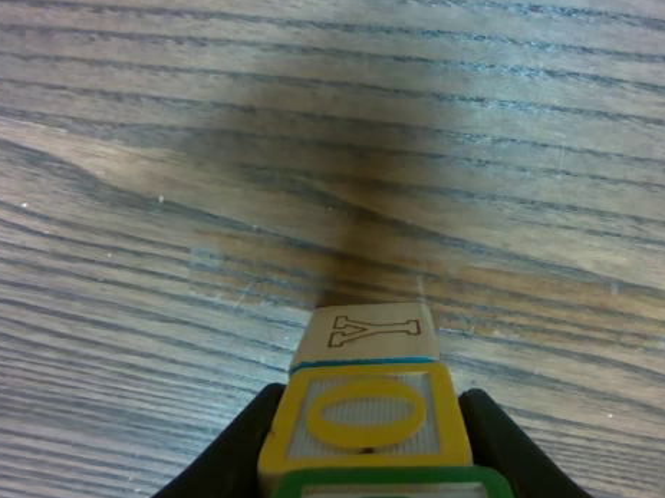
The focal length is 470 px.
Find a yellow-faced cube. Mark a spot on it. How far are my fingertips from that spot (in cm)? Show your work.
Where the fingertips would meet: pixel (388, 411), depth ≈ 9.5 cm
Yellow-faced cube: pixel (366, 415), depth ≈ 7.3 cm
Forward = object depth − fingertip depth = 7.3 − 9.5 = -2.2 cm
Right of the fingertips ≈ -0.3 cm
Down from the fingertips ≈ -0.8 cm
Total distance = √(forward² + right² + down²) = √((-2.2)² + (-0.3)² + (-0.8)²) = 2.4 cm
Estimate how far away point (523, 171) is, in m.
0.113
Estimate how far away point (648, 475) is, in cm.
13.0
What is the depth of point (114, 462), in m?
0.131
